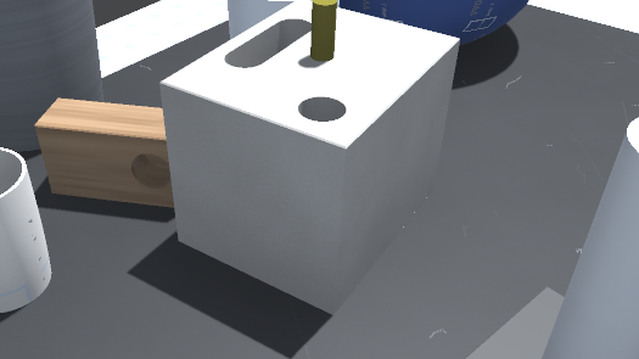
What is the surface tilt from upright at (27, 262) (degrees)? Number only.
2

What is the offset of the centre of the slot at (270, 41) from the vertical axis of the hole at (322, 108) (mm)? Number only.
50

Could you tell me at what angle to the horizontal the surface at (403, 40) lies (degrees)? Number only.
0

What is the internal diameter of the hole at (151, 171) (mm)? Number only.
17

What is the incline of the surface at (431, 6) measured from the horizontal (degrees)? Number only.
82

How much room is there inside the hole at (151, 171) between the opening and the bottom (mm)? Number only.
14

